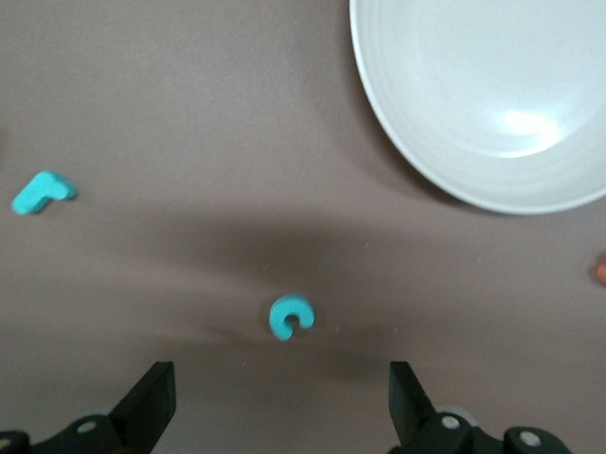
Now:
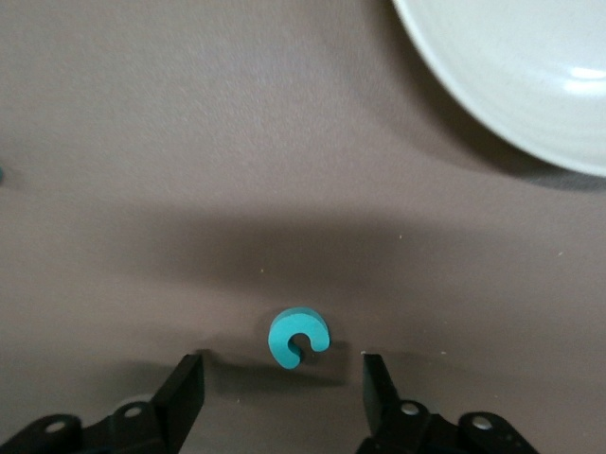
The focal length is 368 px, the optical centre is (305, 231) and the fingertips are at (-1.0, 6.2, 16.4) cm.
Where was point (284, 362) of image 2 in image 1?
[280, 336]
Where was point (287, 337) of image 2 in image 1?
[283, 317]
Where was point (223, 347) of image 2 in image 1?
[234, 324]
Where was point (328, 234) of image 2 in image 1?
[314, 240]
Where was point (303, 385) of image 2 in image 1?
[294, 352]
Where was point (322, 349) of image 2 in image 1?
[308, 326]
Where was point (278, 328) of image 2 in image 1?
[276, 310]
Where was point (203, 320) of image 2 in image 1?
[219, 303]
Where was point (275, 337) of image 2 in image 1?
[274, 317]
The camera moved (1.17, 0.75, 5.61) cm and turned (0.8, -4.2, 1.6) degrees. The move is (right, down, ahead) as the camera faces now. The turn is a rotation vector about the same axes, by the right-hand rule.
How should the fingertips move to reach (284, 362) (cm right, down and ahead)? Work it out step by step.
Same point in image 1: (280, 336)
Lens distortion: small
Corrected for the turn = (280, 336) rotated by (-0.8, 4.2, -1.6) degrees = (310, 342)
Disparity in x = 310 - 284 = 26 px
Pixels from centre = 310 - 305 = 5 px
Depth = (focal length · move right - pixels from centre · move ahead) / disparity = (368 · 1.17 - 5 · 5.61) / 26 = (430.56 - 28.05) / 26 = 402.51 / 26 = 15.5 cm
Right of the camera = (x - centre x) · depth / focal length = (284 - 305) · 15.5 / 368 = -0.9 cm
Down from the camera = (y - centre y) · depth / focal length = (362 - 231) · 15.5 / 368 = 5.5 cm
From the fingertips = (right, down, depth) - fingertips = (-0.9, 5.5, 15.5) - (-1.0, 6.2, 16.4) = (0.1, -0.7, -0.9) cm
If I closed now, would that point be between the fingertips? yes
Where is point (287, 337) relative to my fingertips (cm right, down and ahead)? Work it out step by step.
Same point in image 1: (283, 317)
Lens distortion: small
Corrected for the turn = (283, 317) rotated by (-0.8, 4.2, -1.6) degrees = (312, 323)
Disparity in x = 312 - 287 = 25 px
Pixels from centre = 312 - 305 = 7 px
Depth = (focal length · move right - pixels from centre · move ahead) / disparity = (368 · 1.17 - 7 · 5.61) / 25 = (430.56 - 39.27) / 25 = 391.29 / 25 = 15.7 cm
Right of the camera = (x - centre x) · depth / focal length = (287 - 305) · 15.7 / 368 = -0.8 cm
Down from the camera = (y - centre y) · depth / focal length = (337 - 231) · 15.7 / 368 = 4.5 cm
From the fingertips = (right, down, depth) - fingertips = (-0.8, 4.5, 15.7) - (-1.0, 6.2, 16.4) = (0.2, -1.7, -0.7) cm
If I closed now, would that point be between the fingertips? maybe
